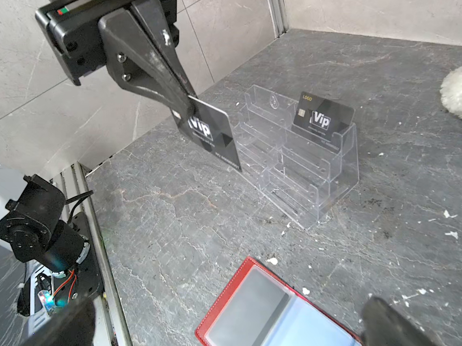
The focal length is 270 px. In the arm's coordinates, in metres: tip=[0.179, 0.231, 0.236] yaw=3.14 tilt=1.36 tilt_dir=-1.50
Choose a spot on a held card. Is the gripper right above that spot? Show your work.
Held card: pixel (209, 133)
Where the gripper would land: below the image
Error right in the image ≈ -0.020 m
Error up in the image ≈ 0.132 m
Image right, in the arm's axes = (cos(yaw), sin(yaw)) = (cos(3.14), sin(3.14)) = (-1.000, 0.002)
Image up, in the arm's axes = (-sin(yaw), cos(yaw)) = (-0.002, -1.000)
Move = error right * image right + error up * image up = -0.020 * (-1.000, 0.002) + 0.132 * (-0.002, -1.000) = (0.020, -0.132) m
New position = tip + move = (0.179, 0.231) + (0.020, -0.132) = (0.199, 0.099) m
Length of the move = sqrt(0.020^2 + (-0.132)^2) = 0.134 m
Lined up (within 0.02 m)? 0.134 >= 0.02, so no
